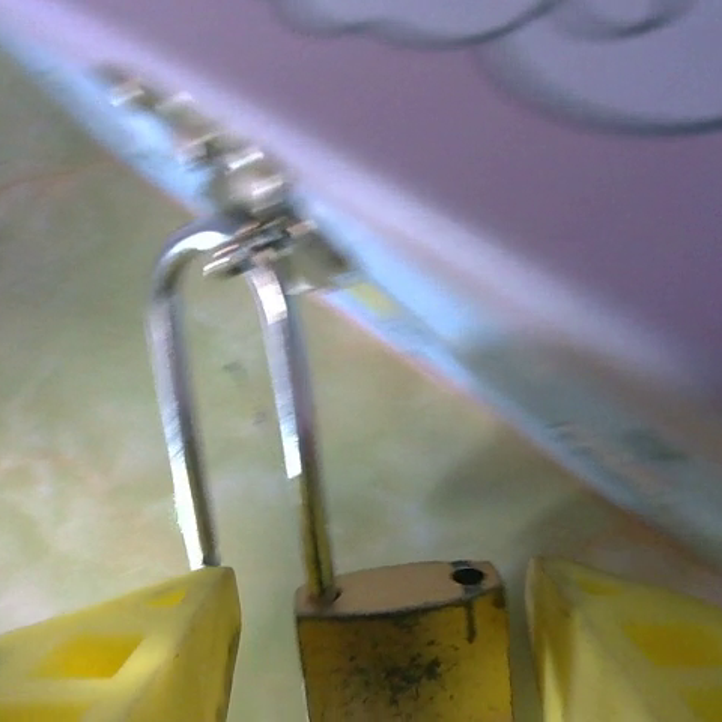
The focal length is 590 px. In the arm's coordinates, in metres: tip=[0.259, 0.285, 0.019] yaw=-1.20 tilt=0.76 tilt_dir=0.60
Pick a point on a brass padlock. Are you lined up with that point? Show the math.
Brass padlock: pixel (406, 640)
Where the gripper would land if it went straight down: (380, 591)
Error right in the image ≈ 0.005 m
Error up in the image ≈ -0.005 m
Image right, in the arm's axes = (cos(yaw), sin(yaw)) = (cos(-1.20), sin(-1.20)) = (0.362, -0.932)
Image up, in the arm's axes = (-sin(yaw), cos(yaw)) = (0.932, 0.362)
Move = error right · image right + error up · image up = 0.005 · (0.362, -0.932) + (-0.005) · (0.932, 0.362) = (-0.003, -0.006) m
Goal = tip + move = (0.259, 0.285) + (-0.003, -0.006) = (0.256, 0.279) m
Distance to move = √((-0.003)² + (-0.006)²) = 0.007 m
Lined up (within 0.02 m)? 0.007 < 0.02, so yes
